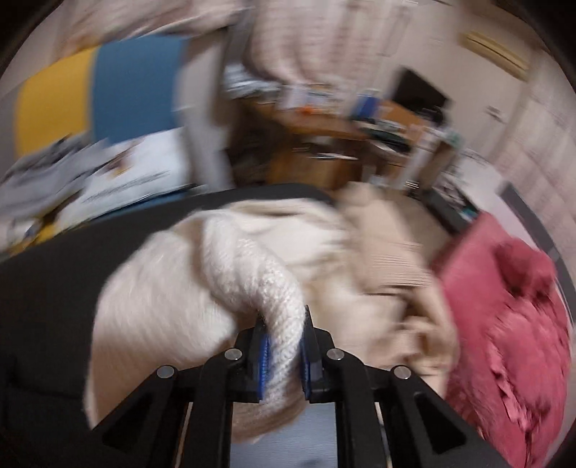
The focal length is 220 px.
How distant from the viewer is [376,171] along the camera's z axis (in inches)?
57.61

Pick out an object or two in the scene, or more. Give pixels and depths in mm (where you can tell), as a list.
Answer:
- red garment [511, 317]
- cream knit sweater [173, 288]: 116 mm

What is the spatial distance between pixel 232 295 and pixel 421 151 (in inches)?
82.29

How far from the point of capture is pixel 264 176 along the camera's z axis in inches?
40.72

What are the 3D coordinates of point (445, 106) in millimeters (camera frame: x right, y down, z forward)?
(1603, -1460, 1390)

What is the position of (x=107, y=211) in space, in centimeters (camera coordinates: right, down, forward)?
(-53.8, -12.6, 51.6)

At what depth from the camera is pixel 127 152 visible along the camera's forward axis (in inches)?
21.76

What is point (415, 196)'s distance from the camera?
2052mm

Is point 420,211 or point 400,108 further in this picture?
point 420,211

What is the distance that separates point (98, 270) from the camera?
25.6cm

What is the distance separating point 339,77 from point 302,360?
144.5 cm

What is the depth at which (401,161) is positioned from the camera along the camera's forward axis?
4.264ft

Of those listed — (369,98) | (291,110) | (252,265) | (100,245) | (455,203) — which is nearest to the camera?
(252,265)

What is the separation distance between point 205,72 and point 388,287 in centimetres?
122.1

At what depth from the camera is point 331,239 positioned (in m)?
0.315

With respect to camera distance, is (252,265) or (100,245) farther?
(100,245)

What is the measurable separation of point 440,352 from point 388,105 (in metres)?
1.923

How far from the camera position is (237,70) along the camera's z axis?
31.49 inches
